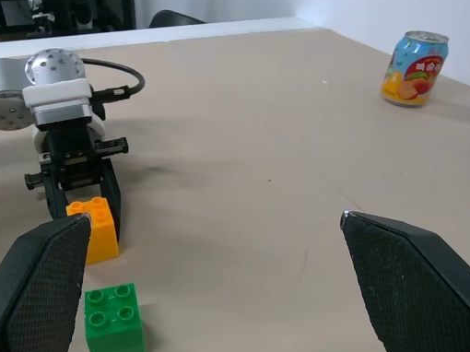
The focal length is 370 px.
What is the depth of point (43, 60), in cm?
30.1
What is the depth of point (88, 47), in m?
0.723
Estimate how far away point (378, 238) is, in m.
0.082
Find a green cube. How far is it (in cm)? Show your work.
Location: (115, 339)
Endpoints: (85, 332), (141, 321)
Apparent size = sqrt((141 - 85)**2 + (332 - 321)**2) = 57 px
Real size ~ 3.1 cm
Distance = focal length * real size / apparent size = 370 * 3.1 / 57 = 20.1 cm
